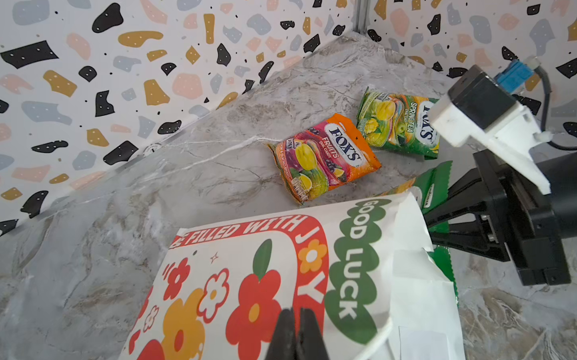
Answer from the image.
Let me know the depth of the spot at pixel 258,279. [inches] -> 5.9in
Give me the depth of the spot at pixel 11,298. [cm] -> 39.9cm
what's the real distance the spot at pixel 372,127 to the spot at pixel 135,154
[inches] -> 18.3in
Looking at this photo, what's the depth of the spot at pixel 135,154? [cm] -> 55.3cm
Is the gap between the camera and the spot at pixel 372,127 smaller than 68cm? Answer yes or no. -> Yes
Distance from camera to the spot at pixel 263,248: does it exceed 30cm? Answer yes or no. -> No
